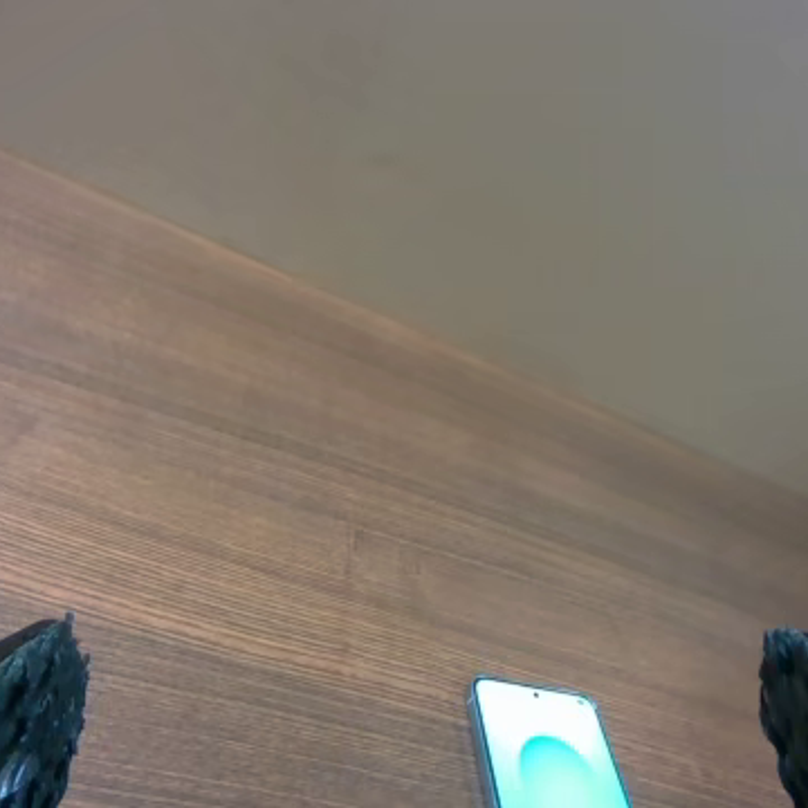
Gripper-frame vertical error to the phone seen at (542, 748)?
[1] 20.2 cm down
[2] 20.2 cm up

[1]

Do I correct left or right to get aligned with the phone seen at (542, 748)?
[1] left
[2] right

[2]

